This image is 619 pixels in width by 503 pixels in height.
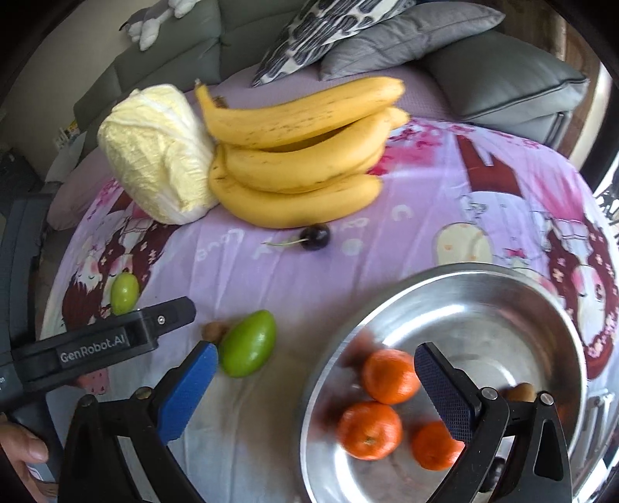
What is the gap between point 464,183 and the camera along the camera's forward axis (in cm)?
20.3

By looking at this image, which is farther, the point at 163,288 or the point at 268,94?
the point at 268,94

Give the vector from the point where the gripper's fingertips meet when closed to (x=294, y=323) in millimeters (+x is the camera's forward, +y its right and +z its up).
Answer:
(50, -16, -2)

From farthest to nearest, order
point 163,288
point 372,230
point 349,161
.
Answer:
point 163,288 → point 372,230 → point 349,161

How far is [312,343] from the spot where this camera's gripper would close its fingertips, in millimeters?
43

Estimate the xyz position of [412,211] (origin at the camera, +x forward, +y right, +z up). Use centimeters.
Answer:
(20.1, 9.1, 5.7)

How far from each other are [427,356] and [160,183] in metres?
0.23

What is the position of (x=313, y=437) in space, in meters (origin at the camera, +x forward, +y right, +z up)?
(0.122, 0.000, -0.102)

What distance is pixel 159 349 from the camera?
0.630 feet

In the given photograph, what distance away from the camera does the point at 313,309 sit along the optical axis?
0.18 metres

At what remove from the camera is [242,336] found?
157mm

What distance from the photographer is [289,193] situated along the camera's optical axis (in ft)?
0.67

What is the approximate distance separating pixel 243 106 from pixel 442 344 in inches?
19.68

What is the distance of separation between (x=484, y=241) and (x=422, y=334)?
0.10 metres

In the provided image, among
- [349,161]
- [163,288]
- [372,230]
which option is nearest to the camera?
[349,161]

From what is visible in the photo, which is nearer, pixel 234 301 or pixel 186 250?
pixel 234 301

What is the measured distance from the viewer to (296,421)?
123mm

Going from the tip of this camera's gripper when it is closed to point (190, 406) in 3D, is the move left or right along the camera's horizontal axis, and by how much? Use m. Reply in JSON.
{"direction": "left", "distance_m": 0.050}

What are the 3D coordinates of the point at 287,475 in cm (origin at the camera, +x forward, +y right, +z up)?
(12.6, -1.9, -14.8)

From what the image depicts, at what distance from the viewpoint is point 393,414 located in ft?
0.40

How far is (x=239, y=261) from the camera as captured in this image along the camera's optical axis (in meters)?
0.21

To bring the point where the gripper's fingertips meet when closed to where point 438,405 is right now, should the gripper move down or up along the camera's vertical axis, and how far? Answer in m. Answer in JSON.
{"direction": "down", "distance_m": 0.018}

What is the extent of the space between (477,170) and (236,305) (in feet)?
0.97

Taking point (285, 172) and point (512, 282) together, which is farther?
point (285, 172)

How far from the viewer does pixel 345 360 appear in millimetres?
141

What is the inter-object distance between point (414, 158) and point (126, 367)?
40.5 cm

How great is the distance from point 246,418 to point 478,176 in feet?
1.07
